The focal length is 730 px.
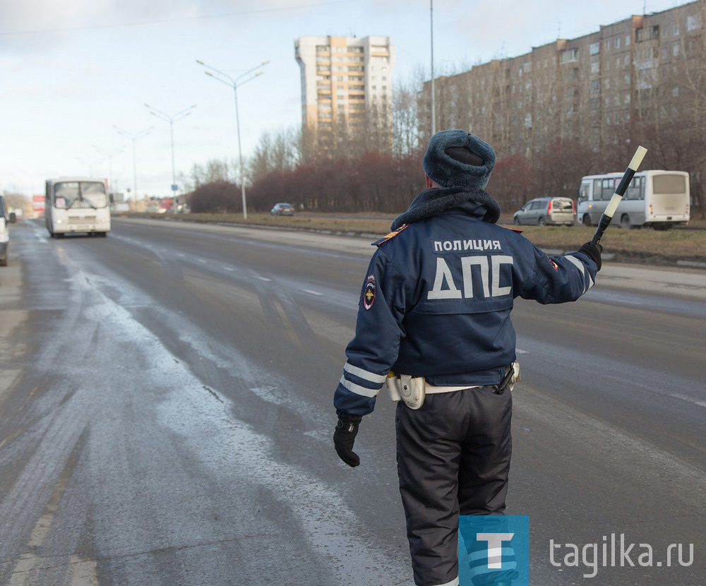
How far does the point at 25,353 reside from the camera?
344 inches

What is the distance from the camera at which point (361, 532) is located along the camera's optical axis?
3.62 m

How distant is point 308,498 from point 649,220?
2882 centimetres

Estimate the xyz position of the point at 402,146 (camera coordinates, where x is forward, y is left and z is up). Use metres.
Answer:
(75.25, -5.09, 15.19)

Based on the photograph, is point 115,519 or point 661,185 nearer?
point 115,519

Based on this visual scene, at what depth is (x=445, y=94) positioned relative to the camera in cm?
7150

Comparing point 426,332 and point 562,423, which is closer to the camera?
point 426,332

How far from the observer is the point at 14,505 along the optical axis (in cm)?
409

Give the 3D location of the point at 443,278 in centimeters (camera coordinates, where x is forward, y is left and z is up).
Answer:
(248, -31, 5)

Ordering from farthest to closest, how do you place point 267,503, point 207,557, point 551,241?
point 551,241 > point 267,503 > point 207,557

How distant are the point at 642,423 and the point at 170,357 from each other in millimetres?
5148

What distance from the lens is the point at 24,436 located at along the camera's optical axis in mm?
5367

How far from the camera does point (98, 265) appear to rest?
67.7 ft

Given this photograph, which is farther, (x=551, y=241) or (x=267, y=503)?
(x=551, y=241)

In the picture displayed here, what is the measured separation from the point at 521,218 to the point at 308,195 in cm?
4343

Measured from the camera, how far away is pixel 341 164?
243ft

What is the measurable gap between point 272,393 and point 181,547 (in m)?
2.99

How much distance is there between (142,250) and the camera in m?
25.7

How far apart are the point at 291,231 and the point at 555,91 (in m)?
35.7

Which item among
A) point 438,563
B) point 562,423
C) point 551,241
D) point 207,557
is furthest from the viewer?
point 551,241

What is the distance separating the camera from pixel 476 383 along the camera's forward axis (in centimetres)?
254

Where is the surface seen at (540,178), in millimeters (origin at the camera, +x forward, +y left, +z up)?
(51562, -13314, 8099)

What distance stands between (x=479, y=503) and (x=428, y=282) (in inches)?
33.2
